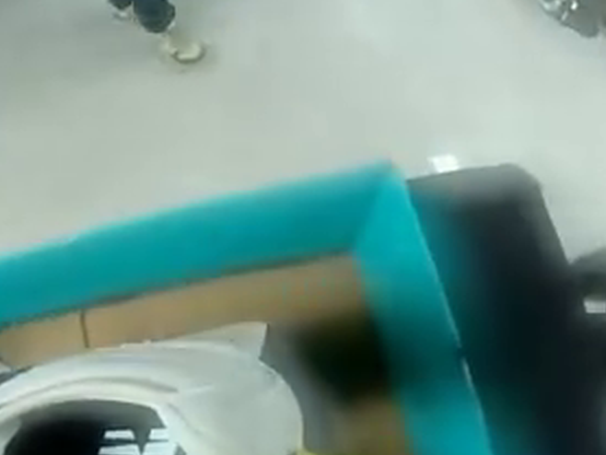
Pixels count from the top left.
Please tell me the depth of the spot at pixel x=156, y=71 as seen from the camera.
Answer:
146.5 centimeters, roughly.
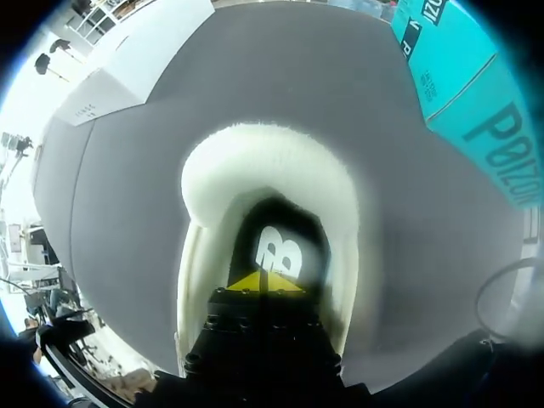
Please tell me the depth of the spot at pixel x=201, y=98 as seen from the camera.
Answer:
17.0 centimeters, roughly.
